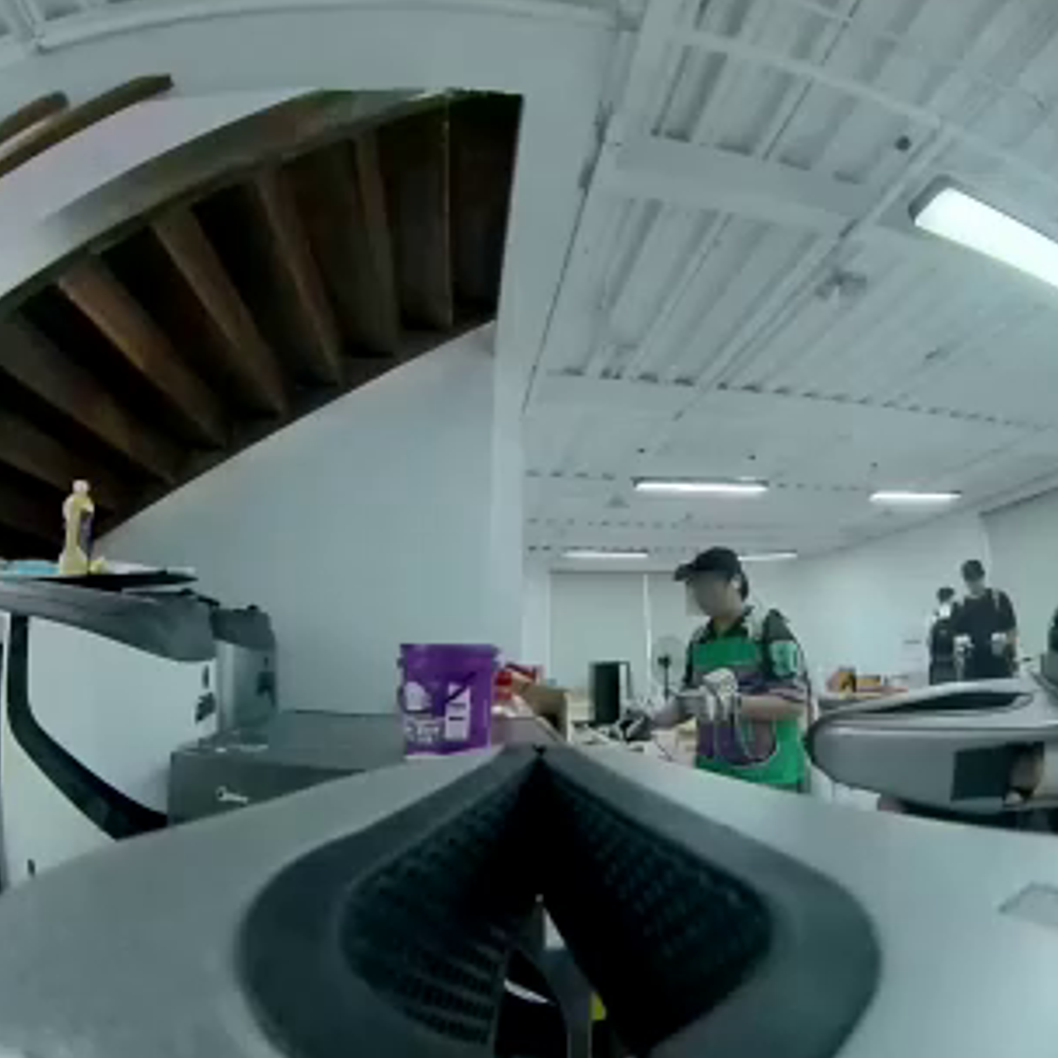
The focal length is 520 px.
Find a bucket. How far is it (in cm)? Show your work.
Pixel: (443, 694)
Endpoints: (398, 701), (492, 701)
Apparent span = 492 - 398 = 94 px
True span: about 14.6 cm
Distance from the camera = focal length * true span / apparent span = 520 * 14.6 / 94 = 80.8 cm
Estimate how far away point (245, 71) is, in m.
1.061
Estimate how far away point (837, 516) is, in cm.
475.6
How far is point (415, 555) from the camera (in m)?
2.079
